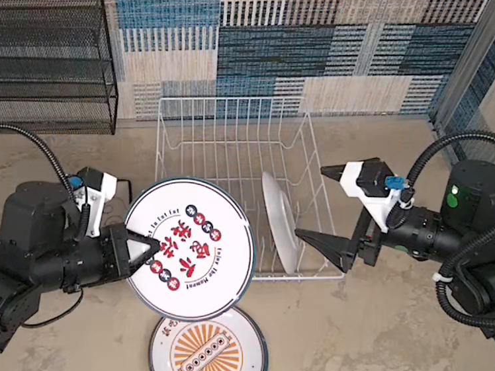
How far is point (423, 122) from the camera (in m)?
1.25
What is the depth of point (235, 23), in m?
1.07
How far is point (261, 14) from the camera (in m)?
1.05
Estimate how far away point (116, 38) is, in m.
1.08
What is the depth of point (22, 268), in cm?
51.8
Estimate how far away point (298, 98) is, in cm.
122.0
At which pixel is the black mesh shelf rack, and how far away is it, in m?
(13, 59), 1.117 m
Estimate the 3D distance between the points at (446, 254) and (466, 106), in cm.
73.1
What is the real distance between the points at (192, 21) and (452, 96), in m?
0.65
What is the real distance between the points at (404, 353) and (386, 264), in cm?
17.2
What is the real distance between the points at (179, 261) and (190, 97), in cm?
60.5
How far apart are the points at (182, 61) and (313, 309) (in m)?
0.60
